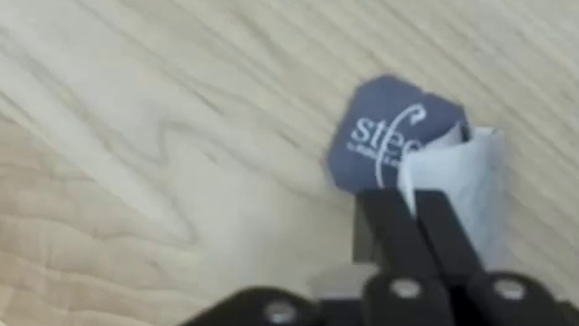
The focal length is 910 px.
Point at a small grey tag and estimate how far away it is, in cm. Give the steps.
Position in the image: (400, 117)
Opposite edges: (331, 177), (425, 92)
Apparent size = √((425 - 331)² + (177 - 92)²) = 127 px
Actual size ≈ 2.8 cm
Distance = focal length · actual size / apparent size = 910 · 2.8 / 127 = 20.1 cm
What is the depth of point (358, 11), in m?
0.198
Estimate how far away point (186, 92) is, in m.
0.204
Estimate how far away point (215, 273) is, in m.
0.212
